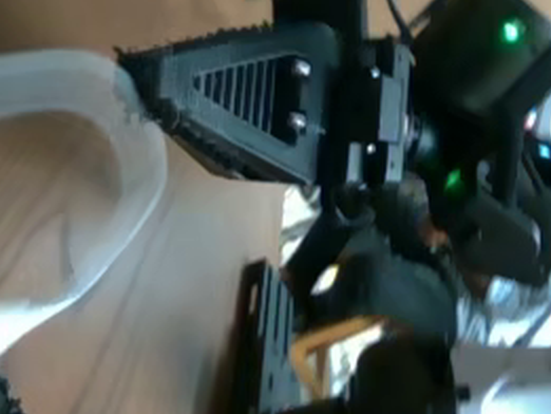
Between the point at (539, 66) and the point at (530, 391), the more distant from the lens is the point at (530, 391).
Going straight from the point at (539, 66) to the point at (193, 199) covers 37.1 cm.
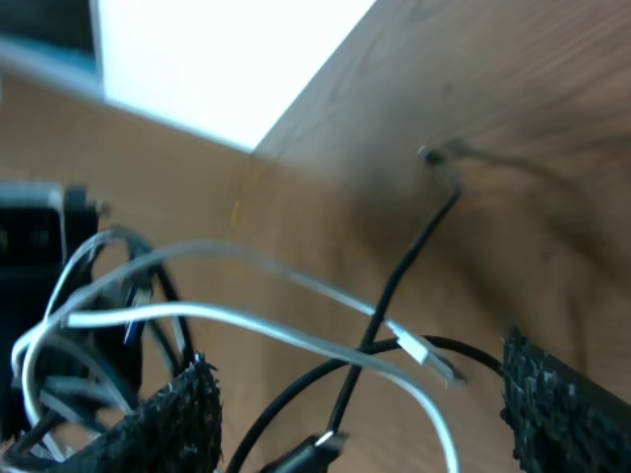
Between the point at (84, 66) and the point at (296, 142), the more distant from the lens is the point at (84, 66).
Going straight from the point at (296, 142) to the point at (249, 135) covers 32.6 cm.
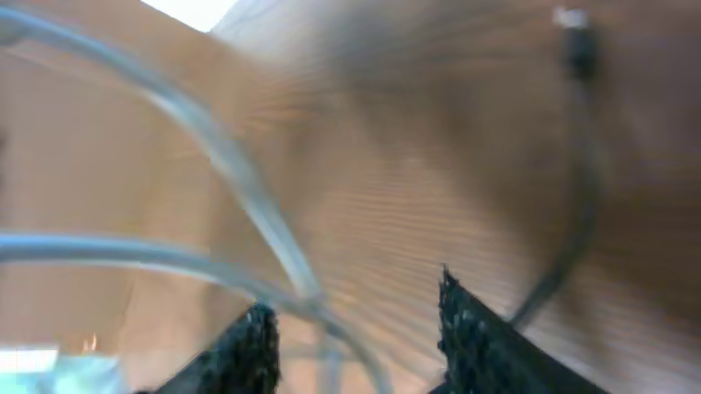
Between the point at (352, 30) and the point at (694, 118), the more distant from the lens is the point at (352, 30).
Going straight from the point at (288, 21) to the point at (352, 30) covers 17.9 cm.
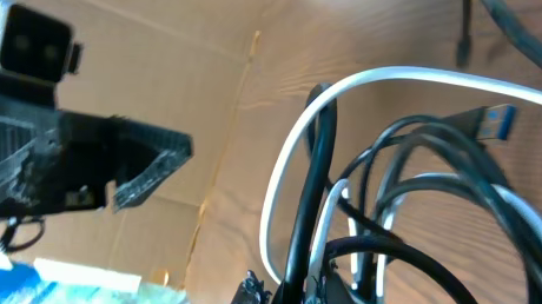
Between the point at (75, 2) and the point at (511, 46), the more distant from the lens is the point at (75, 2).
Going straight from the point at (511, 46) to the point at (17, 44) covers 30.8 cm.
